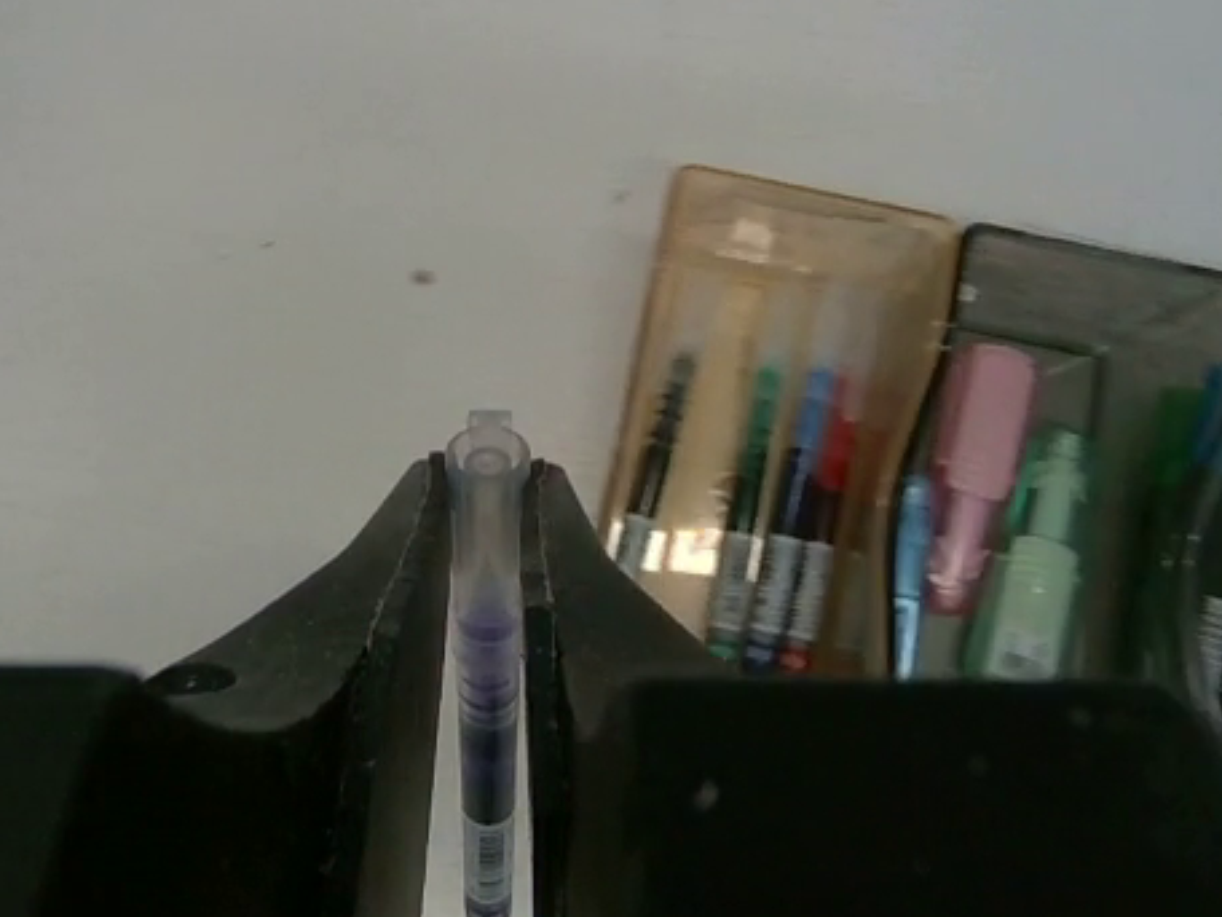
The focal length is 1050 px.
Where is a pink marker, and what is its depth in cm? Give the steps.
Location: (995, 376)
Endpoints: (946, 613), (999, 347)
Size in pixels = sqrt((999 - 946)^2 + (613 - 347)^2) = 271 px
Actual size ≈ 8.5 cm
Depth = focal length * actual size / size in pixels = 1050 * 8.5 / 271 = 32.9 cm
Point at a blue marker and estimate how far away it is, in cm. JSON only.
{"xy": [917, 492], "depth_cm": 32.1}
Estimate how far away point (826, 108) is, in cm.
36.7
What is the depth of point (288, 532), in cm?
34.6
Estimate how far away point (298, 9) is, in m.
0.384
